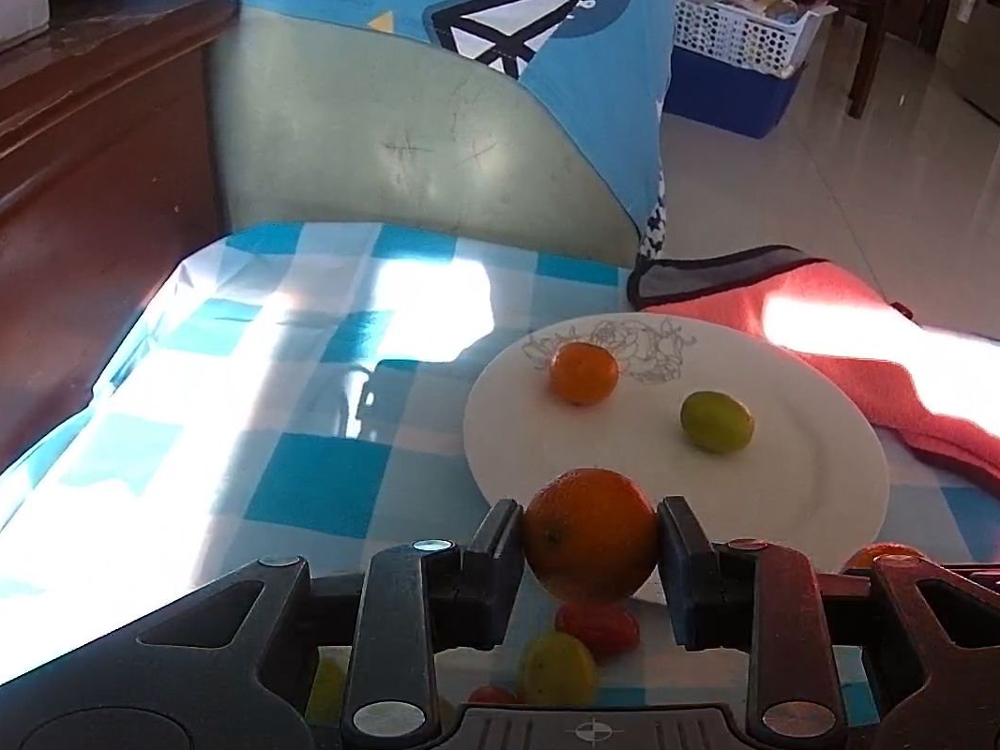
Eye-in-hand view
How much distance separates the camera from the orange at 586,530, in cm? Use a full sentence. Relative to the camera, the orange at 586,530 sits at a depth of 13.7 centimeters.
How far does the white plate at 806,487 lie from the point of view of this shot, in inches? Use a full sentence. From the viewpoint of this photo, the white plate at 806,487 is 12.6 inches away.
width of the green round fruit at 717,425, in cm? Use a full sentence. The span of the green round fruit at 717,425 from edge to edge is 3.6 centimeters.
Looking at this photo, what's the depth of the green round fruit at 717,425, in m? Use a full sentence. The estimated depth of the green round fruit at 717,425 from the camera is 0.327 meters.
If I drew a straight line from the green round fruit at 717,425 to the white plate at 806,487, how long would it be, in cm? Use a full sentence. distance from the green round fruit at 717,425 to the white plate at 806,487 is roughly 5.3 centimeters
